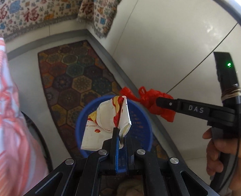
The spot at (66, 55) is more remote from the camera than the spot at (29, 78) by 182 millimetres.
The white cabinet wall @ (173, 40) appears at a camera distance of 344 millimetres.
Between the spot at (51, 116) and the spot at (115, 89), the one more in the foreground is the spot at (51, 116).
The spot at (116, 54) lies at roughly 627 millimetres from the camera.
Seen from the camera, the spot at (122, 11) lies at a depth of 428 millimetres.
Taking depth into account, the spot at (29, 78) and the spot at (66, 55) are 311 millimetres apart.
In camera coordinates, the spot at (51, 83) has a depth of 527 millimetres.
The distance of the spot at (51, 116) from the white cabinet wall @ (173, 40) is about 655 millimetres.
